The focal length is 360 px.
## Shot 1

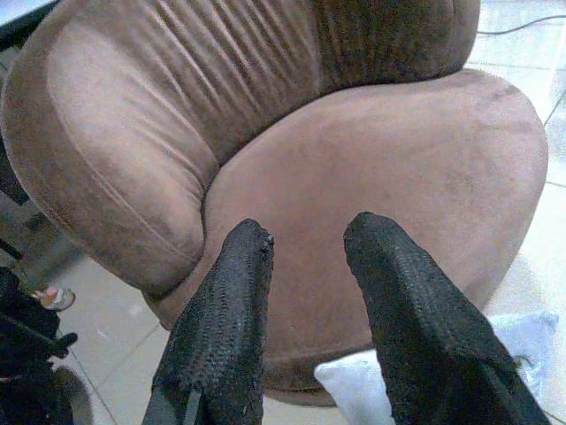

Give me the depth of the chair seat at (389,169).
569 millimetres
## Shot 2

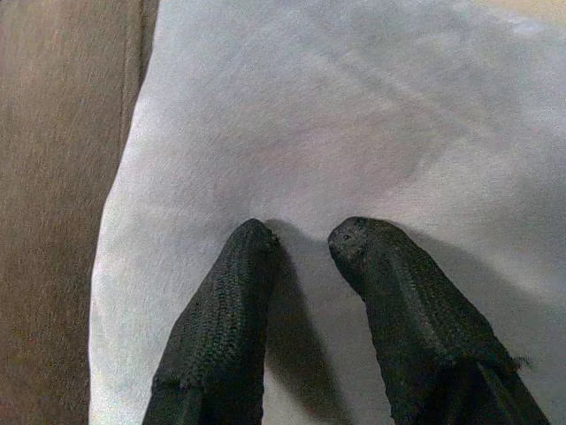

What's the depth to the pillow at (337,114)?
108 millimetres
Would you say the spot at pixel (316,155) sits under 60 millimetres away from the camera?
No
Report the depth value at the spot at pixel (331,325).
97 millimetres
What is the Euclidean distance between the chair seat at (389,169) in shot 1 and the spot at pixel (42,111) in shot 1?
503 millimetres
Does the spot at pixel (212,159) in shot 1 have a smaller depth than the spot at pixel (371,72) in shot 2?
No
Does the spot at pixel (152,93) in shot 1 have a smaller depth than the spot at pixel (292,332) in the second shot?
No
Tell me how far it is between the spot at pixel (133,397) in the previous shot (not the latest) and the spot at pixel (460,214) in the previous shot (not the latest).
855 millimetres
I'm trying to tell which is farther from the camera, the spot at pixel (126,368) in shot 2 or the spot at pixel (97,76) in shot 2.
The spot at pixel (97,76) in shot 2
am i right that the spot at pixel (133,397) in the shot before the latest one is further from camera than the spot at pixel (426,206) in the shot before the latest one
Yes
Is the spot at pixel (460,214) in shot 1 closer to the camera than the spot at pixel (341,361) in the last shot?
No
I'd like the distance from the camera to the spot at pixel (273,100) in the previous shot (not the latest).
786 millimetres
